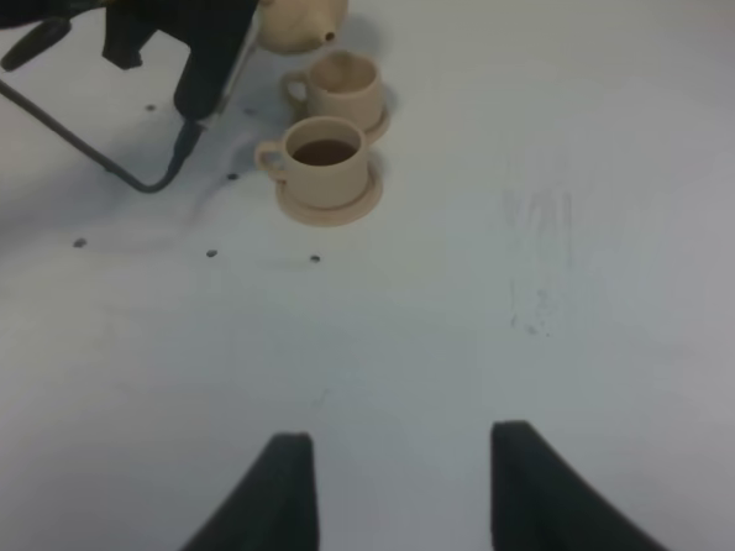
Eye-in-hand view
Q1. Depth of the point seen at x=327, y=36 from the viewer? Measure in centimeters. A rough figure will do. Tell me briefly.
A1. About 46 cm.

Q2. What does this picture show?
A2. Two beige cups on saucers sit on a pale tabletop near a black robotic device and part of a beige rounded object, with the dark tips of a gripper at the bottom.

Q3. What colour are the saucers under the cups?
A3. Beige

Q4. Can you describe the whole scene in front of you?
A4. You are looking down at a pale, mostly empty table with two beige cups on matching saucers toward the upper left. A black mechanical device with a dark cable reaches in from the top left, next to a beige rounded object. Your two dark gripper fingers are blurry at the bottom, and there are some small dark spots and smudges on the table.

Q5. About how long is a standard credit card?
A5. A standard credit card is about 8.6 centimetres long.

